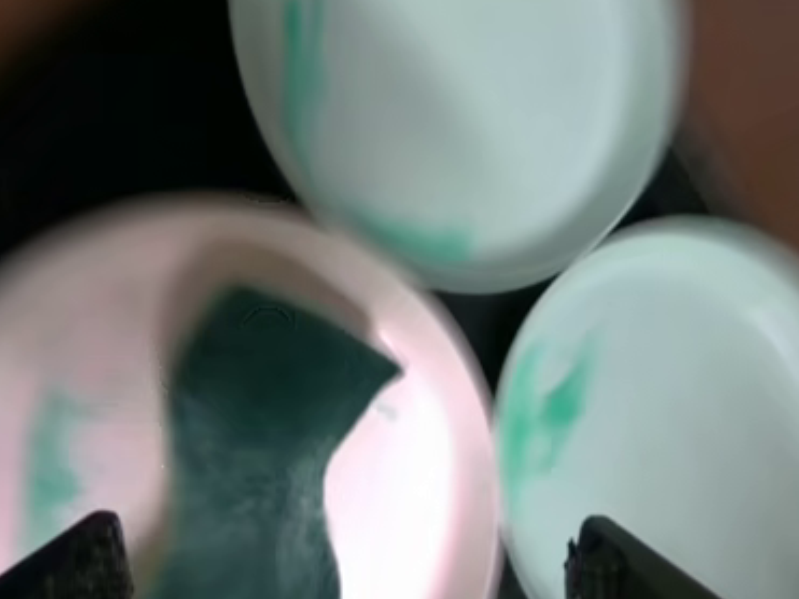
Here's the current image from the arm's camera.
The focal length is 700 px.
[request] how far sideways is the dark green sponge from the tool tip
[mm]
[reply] Left 20 mm
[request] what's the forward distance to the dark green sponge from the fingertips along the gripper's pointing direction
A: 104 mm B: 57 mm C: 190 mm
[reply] A: 104 mm
